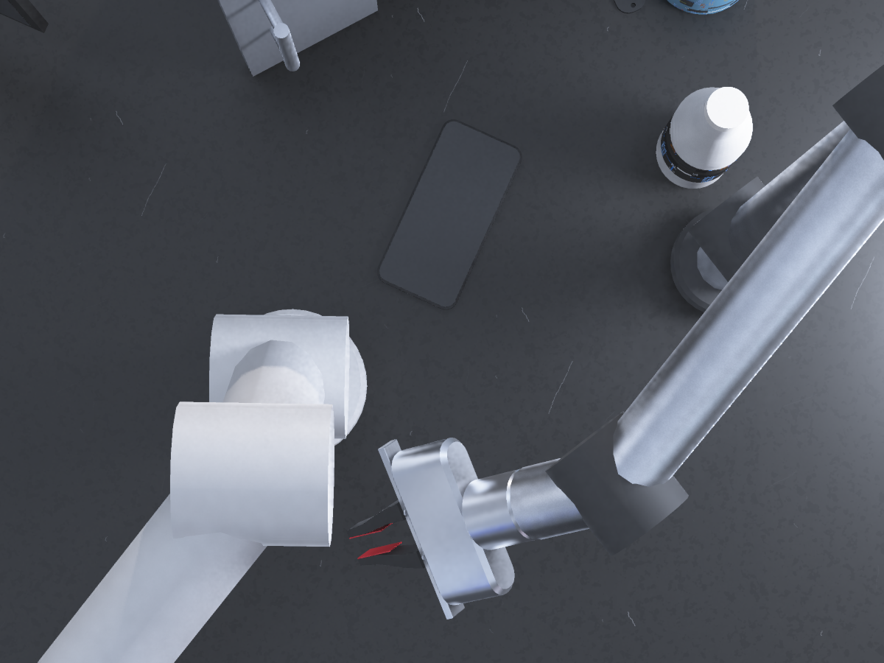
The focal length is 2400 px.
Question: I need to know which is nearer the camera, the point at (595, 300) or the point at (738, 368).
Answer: Looks like the point at (738, 368).

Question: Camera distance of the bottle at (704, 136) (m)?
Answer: I'd say 1.77 metres.

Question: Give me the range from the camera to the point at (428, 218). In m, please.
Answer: Estimated at 1.94 metres.

